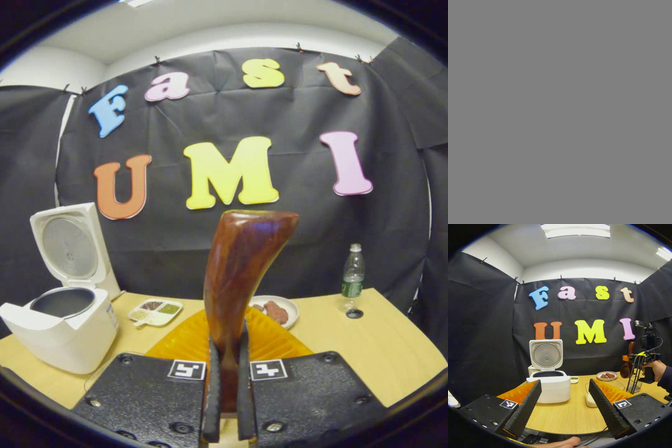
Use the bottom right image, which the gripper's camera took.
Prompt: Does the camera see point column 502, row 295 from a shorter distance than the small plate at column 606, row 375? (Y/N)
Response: N

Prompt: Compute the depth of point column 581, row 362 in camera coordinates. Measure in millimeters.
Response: Estimated at 1041 millimeters.

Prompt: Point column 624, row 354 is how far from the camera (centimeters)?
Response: It's 99.1 centimeters away.

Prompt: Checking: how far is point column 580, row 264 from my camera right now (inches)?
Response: 52.3 inches from the camera.

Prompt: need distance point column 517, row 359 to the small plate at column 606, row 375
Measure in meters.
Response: My estimate is 1.011 meters.

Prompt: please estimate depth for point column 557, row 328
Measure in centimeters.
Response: Looks like 113.0 centimeters.

